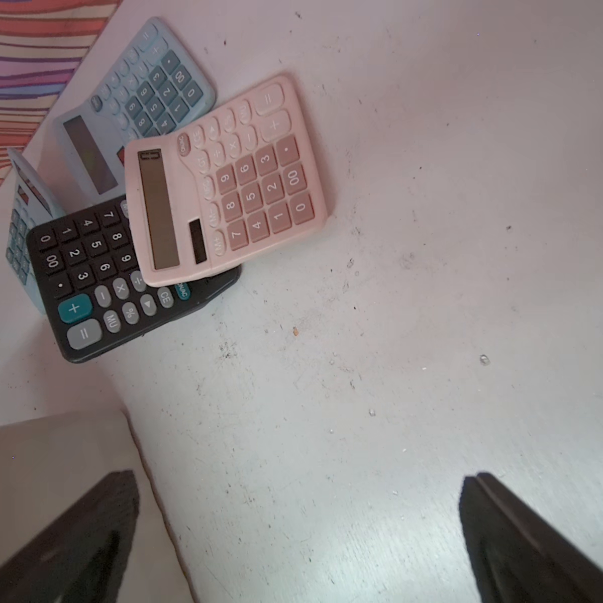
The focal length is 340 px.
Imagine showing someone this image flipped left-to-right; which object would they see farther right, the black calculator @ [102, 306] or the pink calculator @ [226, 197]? the black calculator
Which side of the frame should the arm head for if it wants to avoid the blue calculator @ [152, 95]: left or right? right
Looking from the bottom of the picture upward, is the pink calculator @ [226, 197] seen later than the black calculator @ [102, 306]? yes
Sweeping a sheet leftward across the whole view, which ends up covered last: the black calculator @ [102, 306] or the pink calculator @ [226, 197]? the black calculator
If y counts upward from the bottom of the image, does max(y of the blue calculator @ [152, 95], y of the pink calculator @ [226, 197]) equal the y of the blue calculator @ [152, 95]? yes
